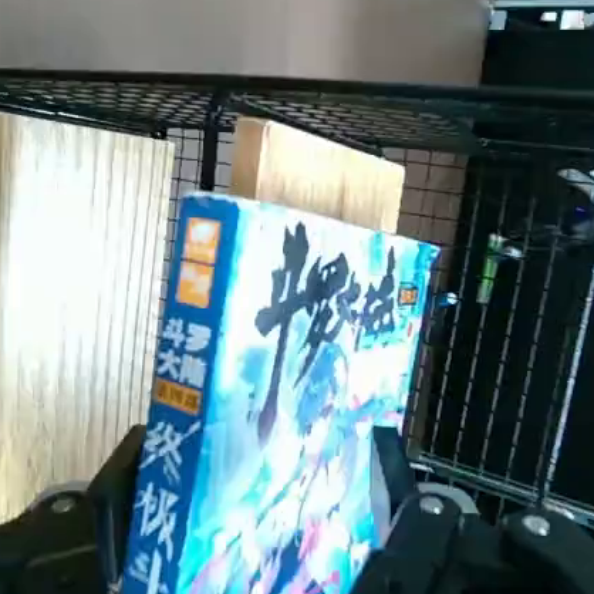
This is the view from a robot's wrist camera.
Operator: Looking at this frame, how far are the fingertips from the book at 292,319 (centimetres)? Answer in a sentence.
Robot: From the end effector fingertips to the book at 292,319 it is 4.2 centimetres.
